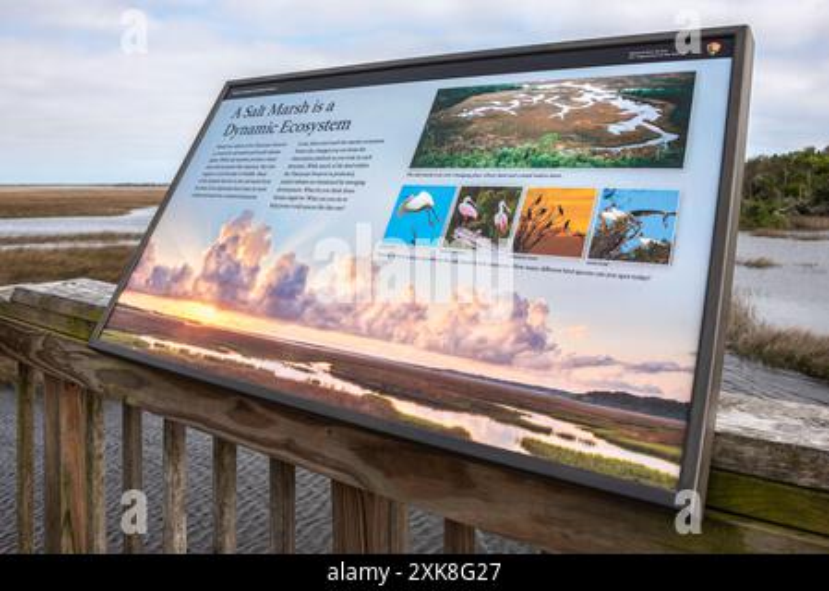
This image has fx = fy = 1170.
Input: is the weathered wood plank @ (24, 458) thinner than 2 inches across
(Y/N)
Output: Y.
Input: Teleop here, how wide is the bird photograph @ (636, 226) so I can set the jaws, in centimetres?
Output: 13
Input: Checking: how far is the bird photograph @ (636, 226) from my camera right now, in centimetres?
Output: 165
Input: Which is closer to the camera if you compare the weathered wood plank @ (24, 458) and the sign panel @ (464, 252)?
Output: sign panel
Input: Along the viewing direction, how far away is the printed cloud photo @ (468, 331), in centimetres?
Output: 173
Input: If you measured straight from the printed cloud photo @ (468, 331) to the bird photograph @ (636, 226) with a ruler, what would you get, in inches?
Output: 11
